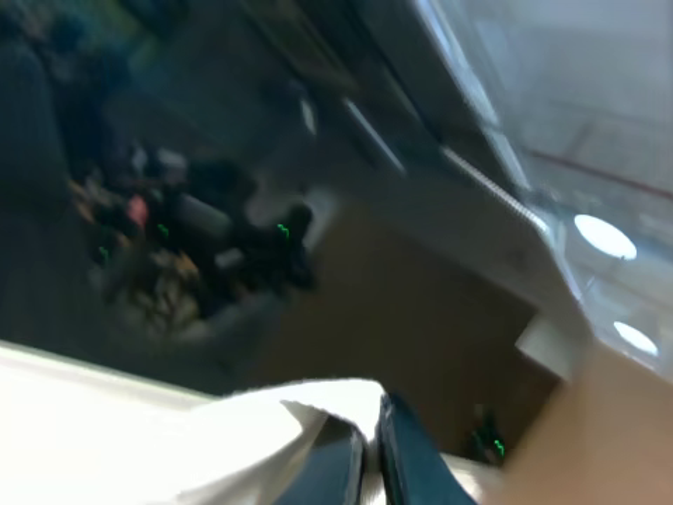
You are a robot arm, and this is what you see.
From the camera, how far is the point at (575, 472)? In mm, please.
About 865 mm.
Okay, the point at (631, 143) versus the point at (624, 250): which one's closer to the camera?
The point at (631, 143).
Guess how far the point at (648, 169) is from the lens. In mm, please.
About 1068 mm.
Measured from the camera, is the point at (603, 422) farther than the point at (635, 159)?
No.
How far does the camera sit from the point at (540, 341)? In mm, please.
About 980 mm.
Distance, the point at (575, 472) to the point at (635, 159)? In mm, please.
About 749 mm.
